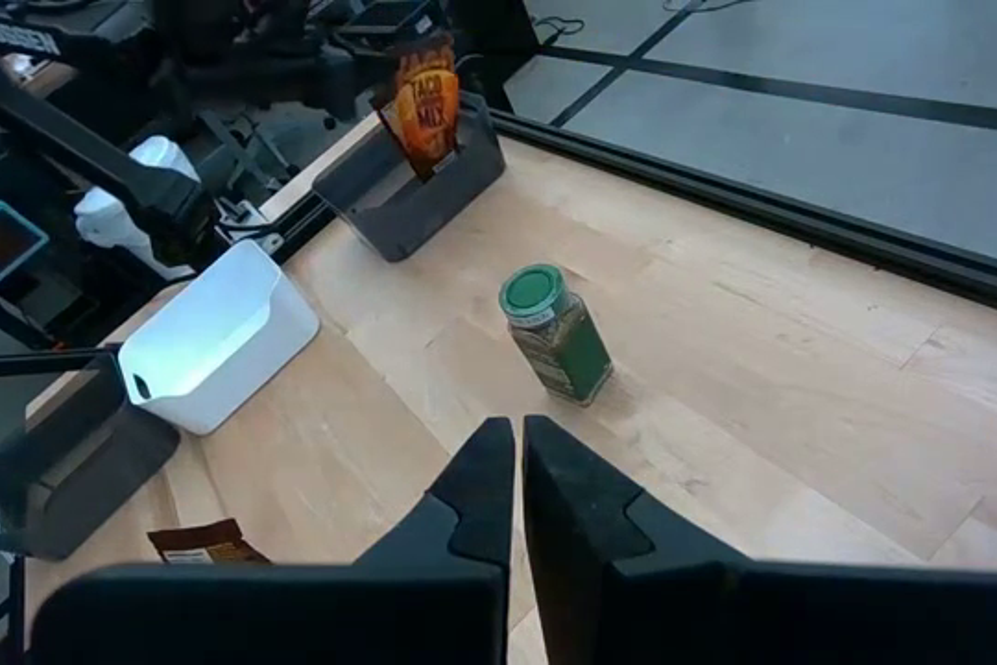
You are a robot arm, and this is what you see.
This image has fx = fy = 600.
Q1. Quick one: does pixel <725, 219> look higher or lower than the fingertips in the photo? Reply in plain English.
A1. Pixel <725, 219> is higher in the photo.

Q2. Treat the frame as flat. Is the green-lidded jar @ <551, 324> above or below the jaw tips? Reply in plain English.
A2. In the frame, the green-lidded jar @ <551, 324> is above the jaw tips.

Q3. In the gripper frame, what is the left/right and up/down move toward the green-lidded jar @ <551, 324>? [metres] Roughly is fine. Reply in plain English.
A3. To center the green-lidded jar @ <551, 324> on the tool axis, the gripper moves 0.05 metres right and 0.07 metres down.

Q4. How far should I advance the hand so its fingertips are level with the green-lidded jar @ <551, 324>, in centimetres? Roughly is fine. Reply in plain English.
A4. The along-axis distance from the fingertips to the green-lidded jar @ <551, 324> works out to 26 centimetres.

